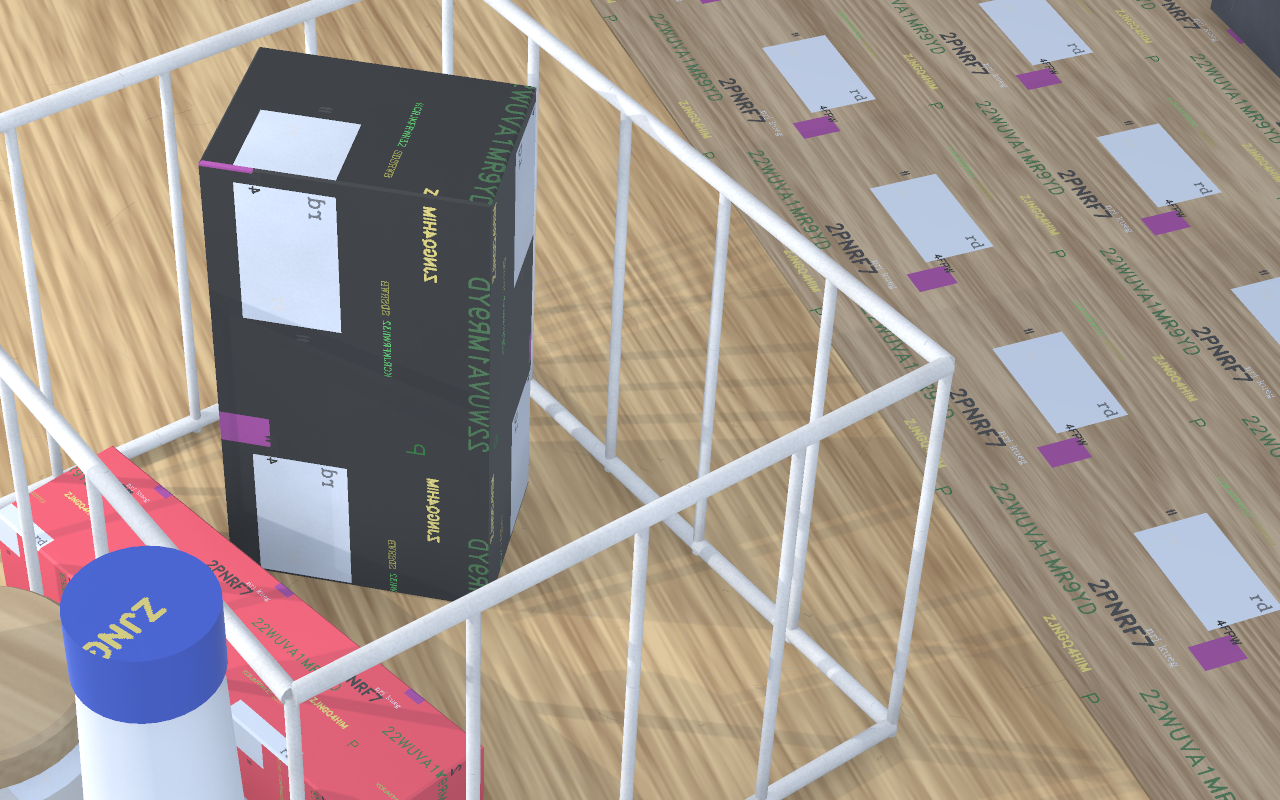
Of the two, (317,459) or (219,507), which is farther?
(219,507)

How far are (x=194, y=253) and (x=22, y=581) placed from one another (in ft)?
0.65

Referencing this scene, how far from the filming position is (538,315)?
1040 mm

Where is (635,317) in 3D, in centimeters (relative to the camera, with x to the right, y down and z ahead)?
(-0.2, -3.2, 104.1)

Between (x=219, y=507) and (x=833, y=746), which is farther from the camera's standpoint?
(x=219, y=507)

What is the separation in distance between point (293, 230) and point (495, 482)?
0.12 m

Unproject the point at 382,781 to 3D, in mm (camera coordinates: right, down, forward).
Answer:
(-77, 114, 813)

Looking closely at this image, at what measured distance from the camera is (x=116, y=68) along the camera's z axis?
114.9 centimetres

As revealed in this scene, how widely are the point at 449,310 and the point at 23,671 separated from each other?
0.17 metres

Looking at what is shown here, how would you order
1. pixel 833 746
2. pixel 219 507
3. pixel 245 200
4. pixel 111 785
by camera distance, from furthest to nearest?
pixel 219 507 > pixel 833 746 > pixel 245 200 > pixel 111 785

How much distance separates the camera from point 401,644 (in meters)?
0.69

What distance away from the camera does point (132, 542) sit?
884mm

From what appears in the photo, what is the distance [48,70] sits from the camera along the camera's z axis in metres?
1.15

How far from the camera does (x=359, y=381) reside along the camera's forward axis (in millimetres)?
865

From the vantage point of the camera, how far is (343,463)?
0.89 m

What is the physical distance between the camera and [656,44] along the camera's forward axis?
2.38 m

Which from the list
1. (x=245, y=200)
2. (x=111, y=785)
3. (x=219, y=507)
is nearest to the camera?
(x=111, y=785)

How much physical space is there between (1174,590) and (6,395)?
1272 millimetres

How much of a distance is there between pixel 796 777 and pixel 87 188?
40.6 centimetres

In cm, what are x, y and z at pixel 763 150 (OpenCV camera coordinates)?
(10.3, -20.9, 227.3)

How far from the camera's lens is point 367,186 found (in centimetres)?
81.2

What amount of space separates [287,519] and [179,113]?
276mm
